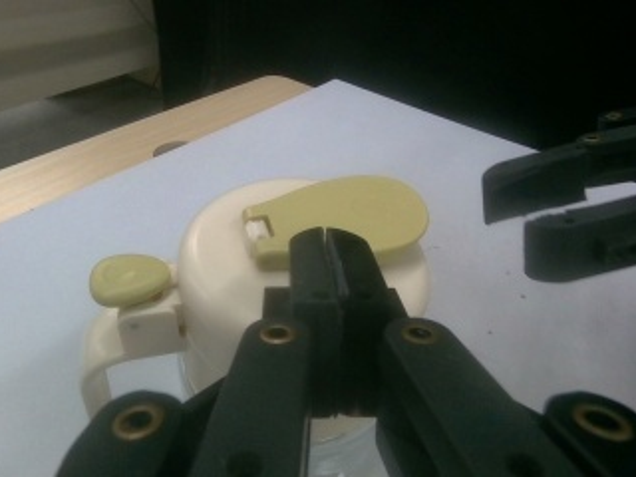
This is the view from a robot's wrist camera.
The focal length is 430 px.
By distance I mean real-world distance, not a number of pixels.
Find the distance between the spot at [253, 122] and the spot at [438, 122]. About 21.0 cm
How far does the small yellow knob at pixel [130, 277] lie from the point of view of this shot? About 11.4 cm
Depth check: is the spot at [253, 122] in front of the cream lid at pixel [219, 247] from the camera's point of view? No
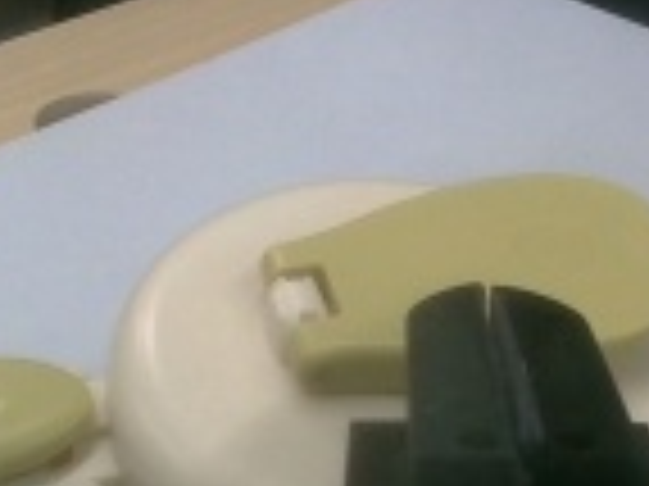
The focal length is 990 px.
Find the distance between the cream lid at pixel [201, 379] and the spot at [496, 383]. About 4.4 cm
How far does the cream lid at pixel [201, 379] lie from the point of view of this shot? About 11.7 cm
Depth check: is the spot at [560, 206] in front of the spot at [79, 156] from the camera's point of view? Yes
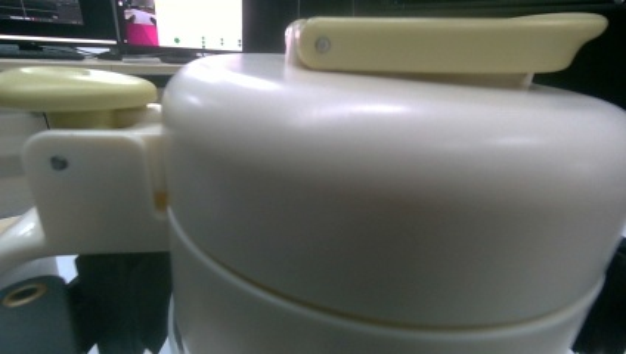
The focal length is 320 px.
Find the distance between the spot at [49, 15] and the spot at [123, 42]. About 23.8 cm
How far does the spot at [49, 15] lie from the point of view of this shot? About 116.2 cm
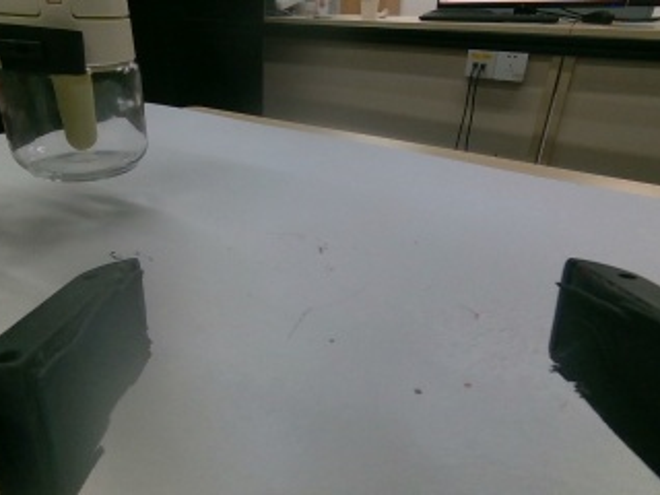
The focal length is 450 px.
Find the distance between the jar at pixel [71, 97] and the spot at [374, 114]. About 140.4 cm
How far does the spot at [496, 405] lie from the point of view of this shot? About 18.3 cm
